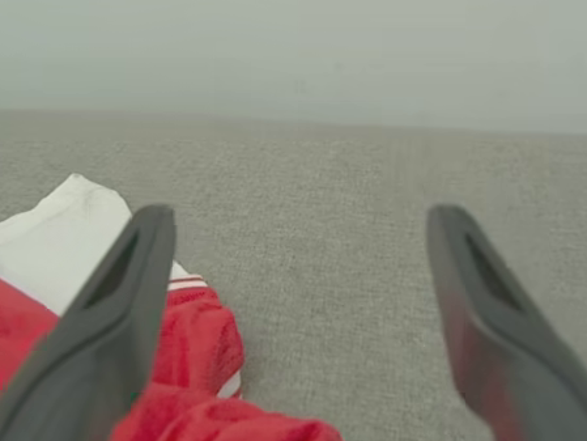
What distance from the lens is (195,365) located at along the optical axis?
248 millimetres

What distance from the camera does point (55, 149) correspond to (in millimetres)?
452

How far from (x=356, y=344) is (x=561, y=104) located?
44.3 cm

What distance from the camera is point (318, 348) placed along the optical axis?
0.937ft

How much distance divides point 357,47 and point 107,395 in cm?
58.7

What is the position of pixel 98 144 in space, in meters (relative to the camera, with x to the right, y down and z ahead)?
(-0.139, -0.055, 0.456)

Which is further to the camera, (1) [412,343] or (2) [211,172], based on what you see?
(2) [211,172]

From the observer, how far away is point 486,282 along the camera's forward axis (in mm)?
89

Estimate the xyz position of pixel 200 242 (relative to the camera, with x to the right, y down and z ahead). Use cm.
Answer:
(-5.0, 1.2, 35.0)

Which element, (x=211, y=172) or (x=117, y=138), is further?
(x=117, y=138)

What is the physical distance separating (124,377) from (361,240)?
268 mm

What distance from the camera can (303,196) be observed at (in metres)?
0.382

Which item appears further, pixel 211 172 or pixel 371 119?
pixel 371 119

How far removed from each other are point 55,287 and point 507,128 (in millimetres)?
485

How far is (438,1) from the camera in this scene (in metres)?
0.585

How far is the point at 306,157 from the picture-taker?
0.424m

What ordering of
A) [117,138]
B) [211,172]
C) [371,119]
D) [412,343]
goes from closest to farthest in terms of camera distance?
[412,343]
[211,172]
[117,138]
[371,119]

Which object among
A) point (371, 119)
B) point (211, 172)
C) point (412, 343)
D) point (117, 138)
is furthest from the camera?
point (371, 119)

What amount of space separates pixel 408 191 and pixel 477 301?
0.303m

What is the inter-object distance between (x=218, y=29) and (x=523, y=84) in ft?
1.009

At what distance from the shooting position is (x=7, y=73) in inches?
28.35

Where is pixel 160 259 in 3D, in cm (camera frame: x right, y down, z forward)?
(-2.0, 0.6, 9.6)

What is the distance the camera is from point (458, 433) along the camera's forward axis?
0.250 meters
